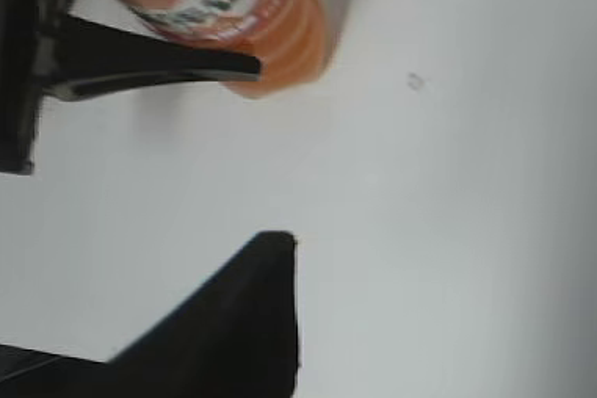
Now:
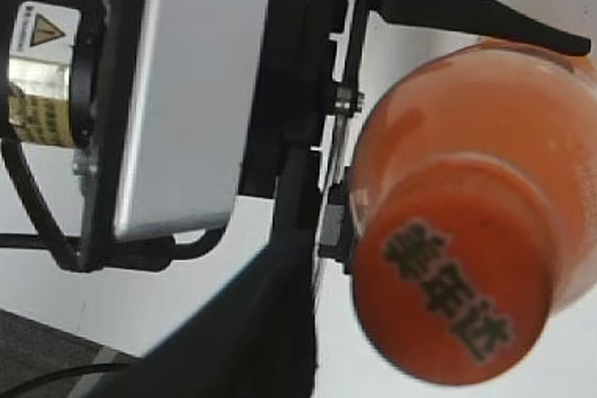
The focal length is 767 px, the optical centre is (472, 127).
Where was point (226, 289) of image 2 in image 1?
on the gripper
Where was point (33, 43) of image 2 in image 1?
out of view
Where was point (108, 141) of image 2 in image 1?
out of view
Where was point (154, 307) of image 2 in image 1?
out of view
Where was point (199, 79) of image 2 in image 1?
out of view
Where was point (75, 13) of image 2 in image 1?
out of view
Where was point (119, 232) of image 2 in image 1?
out of view
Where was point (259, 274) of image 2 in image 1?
on the gripper
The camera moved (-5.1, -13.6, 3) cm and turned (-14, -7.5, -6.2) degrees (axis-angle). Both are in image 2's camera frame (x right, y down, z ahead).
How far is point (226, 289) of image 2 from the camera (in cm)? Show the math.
Same point in image 1: it moves with the camera, so can't triangulate
Estimated depth ≈ 9.8 cm
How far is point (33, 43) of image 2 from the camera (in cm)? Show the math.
Same point in image 1: out of view, so can't triangulate
Estimated depth ≈ 20.4 cm
